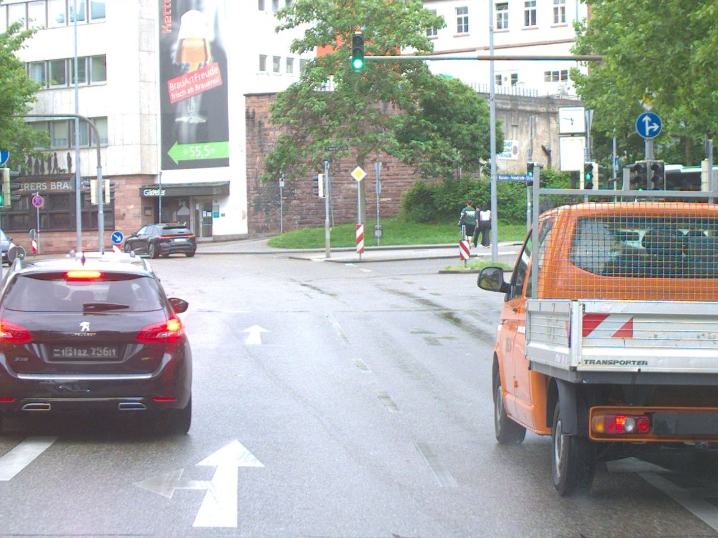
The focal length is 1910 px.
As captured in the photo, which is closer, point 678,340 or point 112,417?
point 678,340

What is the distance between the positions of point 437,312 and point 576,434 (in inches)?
1053

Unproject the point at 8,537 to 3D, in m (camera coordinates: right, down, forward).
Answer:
(-1.90, 1.44, 10.31)

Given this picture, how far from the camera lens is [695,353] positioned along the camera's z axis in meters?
10.7

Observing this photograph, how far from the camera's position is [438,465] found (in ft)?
46.0

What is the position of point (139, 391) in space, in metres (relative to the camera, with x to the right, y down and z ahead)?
(-1.66, 0.92, 14.41)

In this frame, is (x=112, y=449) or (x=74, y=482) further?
(x=112, y=449)

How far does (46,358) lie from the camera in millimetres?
14359

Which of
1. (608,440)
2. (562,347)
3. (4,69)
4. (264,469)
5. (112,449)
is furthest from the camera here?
(4,69)

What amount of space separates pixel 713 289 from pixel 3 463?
5.24m

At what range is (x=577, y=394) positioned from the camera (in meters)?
12.9

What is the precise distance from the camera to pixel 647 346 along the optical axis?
35.1 feet

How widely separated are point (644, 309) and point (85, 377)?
431 cm

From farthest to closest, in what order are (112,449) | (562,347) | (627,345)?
1. (112,449)
2. (562,347)
3. (627,345)

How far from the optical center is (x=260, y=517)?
11.2m

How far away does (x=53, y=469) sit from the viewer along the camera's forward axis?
1348 centimetres

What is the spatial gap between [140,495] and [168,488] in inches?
12.0

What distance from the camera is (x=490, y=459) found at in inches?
574

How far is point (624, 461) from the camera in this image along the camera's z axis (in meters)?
11.6

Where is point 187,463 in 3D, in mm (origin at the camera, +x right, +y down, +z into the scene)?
(-1263, 1423, 14093)

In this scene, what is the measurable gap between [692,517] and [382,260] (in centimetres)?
5562

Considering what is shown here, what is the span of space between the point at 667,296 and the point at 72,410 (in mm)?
4569

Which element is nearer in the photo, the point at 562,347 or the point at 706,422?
the point at 706,422
